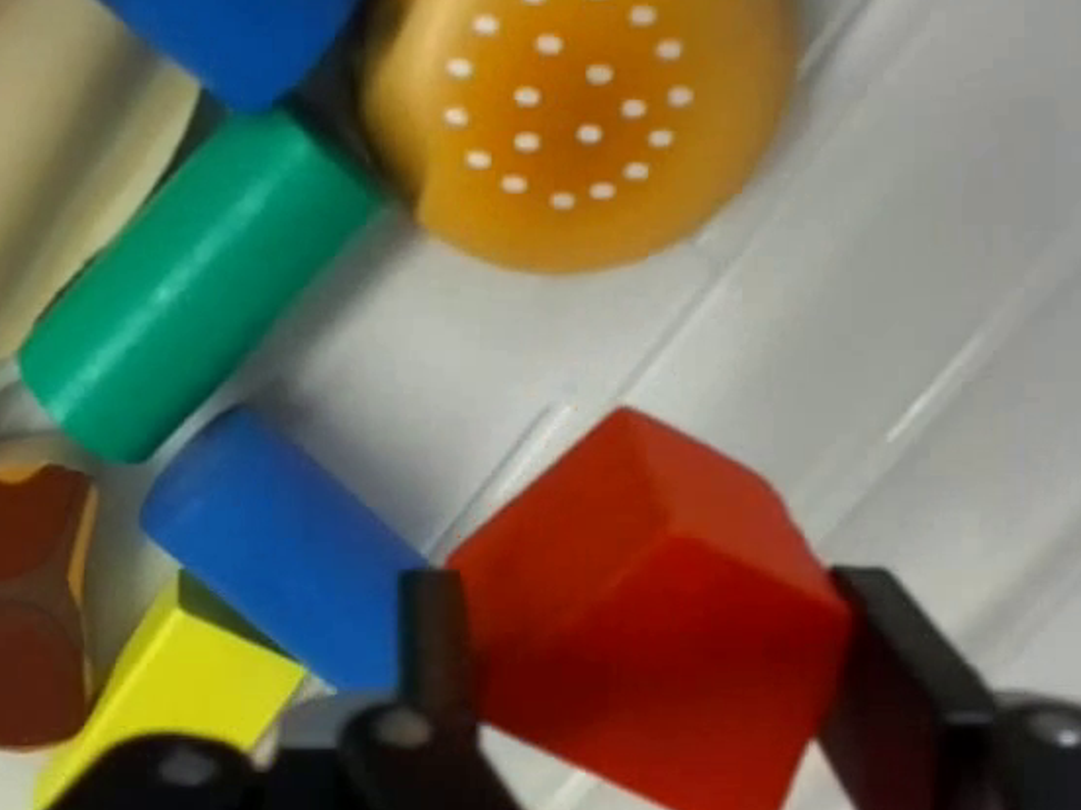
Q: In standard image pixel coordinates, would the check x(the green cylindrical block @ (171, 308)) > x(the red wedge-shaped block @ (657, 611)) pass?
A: no
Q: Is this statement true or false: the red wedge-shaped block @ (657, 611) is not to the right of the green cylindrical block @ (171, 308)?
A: false
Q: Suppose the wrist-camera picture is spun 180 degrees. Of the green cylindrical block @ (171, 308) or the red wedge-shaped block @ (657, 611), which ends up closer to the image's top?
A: the red wedge-shaped block
